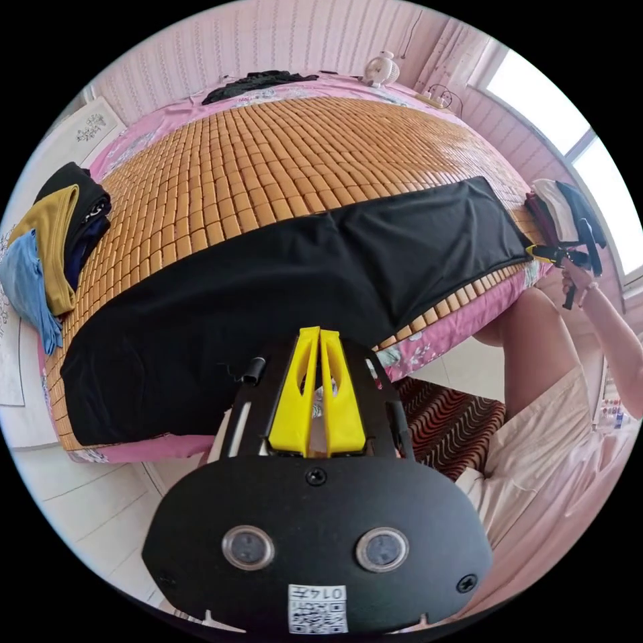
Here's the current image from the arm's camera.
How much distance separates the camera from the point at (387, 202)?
approximately 291 mm

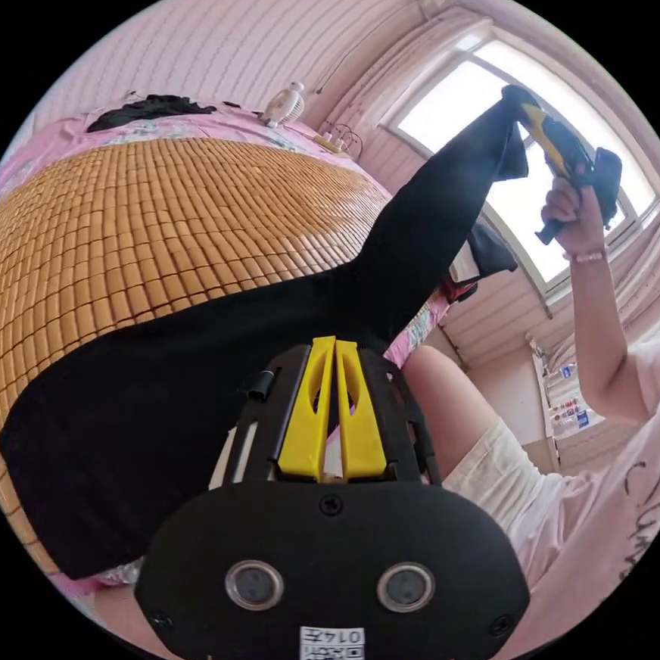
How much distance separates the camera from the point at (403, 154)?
approximately 1614 mm

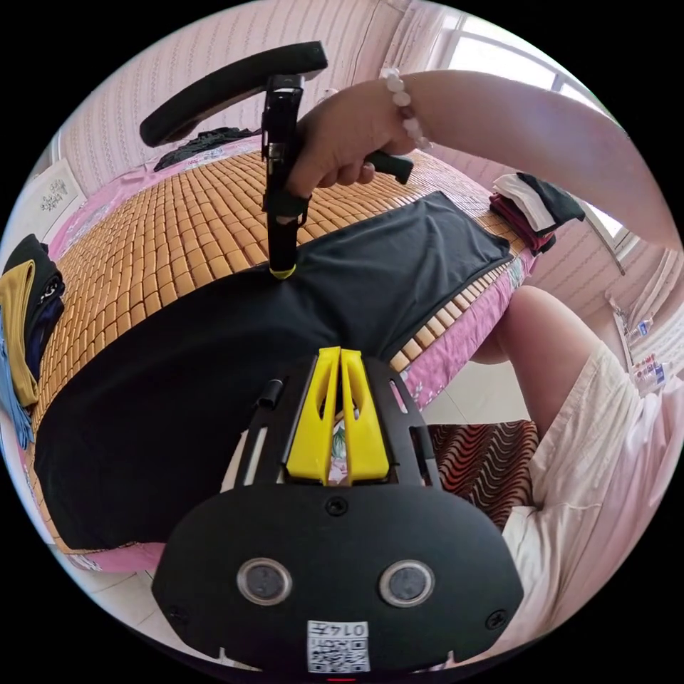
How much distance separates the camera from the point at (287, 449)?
approximately 65 mm

